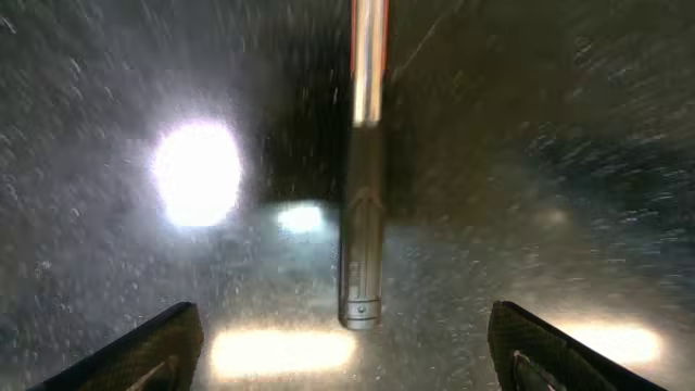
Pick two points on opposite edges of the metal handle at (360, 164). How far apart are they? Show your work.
Real size ≈ 1.8 cm
Opposite edges: (345, 164), (383, 165)
Size in the image = √((383 - 345)² + (165 - 164)²) = 38 px
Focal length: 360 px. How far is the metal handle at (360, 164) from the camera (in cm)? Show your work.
Distance = focal length × real size / size in the image = 360 × 1.8 / 38 = 17.1 cm
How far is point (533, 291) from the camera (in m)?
0.21
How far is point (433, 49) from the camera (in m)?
0.16
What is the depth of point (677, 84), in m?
0.17
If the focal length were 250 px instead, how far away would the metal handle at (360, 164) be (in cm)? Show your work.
Distance = focal length × real size / size in the image = 250 × 1.8 / 38 = 11.8 cm
